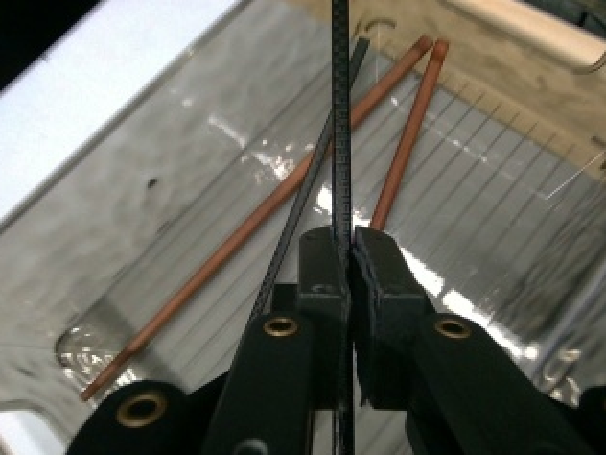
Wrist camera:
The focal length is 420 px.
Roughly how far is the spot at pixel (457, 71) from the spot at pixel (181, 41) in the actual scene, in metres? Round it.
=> 0.16m
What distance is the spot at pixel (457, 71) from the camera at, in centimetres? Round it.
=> 22cm
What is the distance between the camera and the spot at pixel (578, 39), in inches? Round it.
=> 7in
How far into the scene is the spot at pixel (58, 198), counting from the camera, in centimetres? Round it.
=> 15cm
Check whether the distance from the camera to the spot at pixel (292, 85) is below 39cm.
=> yes
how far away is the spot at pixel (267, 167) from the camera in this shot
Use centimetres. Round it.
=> 22cm
